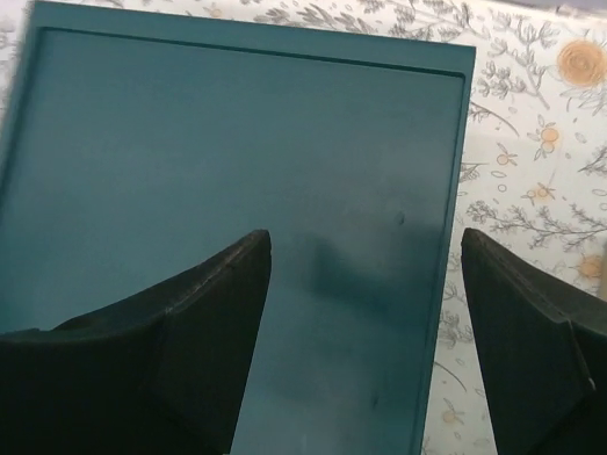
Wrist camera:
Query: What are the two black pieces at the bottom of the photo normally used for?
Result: They are gripper fingers, used for grasping and holding objects.
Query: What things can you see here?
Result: A dark teal tray with a raised rim, a white surface with a floral pattern, and two black gripper fingers.
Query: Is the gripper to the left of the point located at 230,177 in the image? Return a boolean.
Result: false
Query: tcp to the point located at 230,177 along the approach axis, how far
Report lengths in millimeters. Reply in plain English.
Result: 60 millimeters along the approach axis.
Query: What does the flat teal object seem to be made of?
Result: Smooth, hard plastic
